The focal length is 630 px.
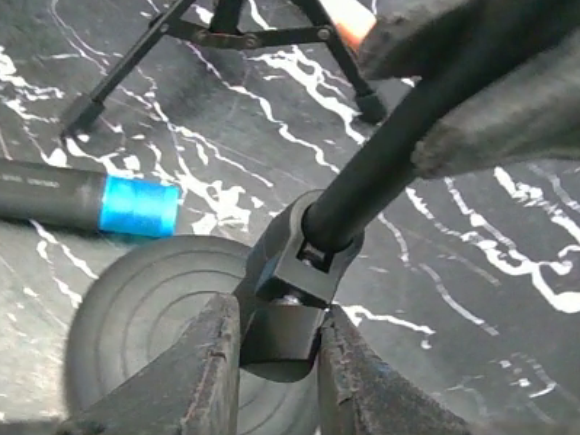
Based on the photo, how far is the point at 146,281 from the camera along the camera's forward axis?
279 mm

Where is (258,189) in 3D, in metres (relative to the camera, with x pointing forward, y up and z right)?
(0.321, 0.014, -0.016)

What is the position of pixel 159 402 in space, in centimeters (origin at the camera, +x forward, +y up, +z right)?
(8.5, -2.5, -1.8)

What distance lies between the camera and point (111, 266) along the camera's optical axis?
0.277 metres

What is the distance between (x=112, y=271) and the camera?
0.276 m

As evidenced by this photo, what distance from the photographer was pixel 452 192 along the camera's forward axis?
0.364 metres

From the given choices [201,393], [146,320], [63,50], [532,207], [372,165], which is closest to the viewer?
[201,393]

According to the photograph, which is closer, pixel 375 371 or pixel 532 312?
pixel 375 371

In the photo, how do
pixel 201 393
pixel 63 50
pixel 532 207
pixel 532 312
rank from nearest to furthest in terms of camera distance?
pixel 201 393 → pixel 63 50 → pixel 532 312 → pixel 532 207

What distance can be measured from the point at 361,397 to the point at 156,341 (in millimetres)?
196

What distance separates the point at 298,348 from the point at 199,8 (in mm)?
281

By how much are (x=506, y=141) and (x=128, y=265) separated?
0.219 m

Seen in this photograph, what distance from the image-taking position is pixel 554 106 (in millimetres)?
84

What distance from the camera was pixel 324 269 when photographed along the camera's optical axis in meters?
0.137

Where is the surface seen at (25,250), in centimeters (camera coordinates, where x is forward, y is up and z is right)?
(26.8, -1.4, -11.3)

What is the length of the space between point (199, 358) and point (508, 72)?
0.064 metres

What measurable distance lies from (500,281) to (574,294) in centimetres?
5.0

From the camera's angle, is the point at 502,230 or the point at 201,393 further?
the point at 502,230

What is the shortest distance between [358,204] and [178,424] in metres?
0.058

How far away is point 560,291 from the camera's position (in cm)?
35.7

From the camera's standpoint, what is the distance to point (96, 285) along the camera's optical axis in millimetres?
271

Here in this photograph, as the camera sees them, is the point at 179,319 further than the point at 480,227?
No

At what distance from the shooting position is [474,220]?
36.0cm
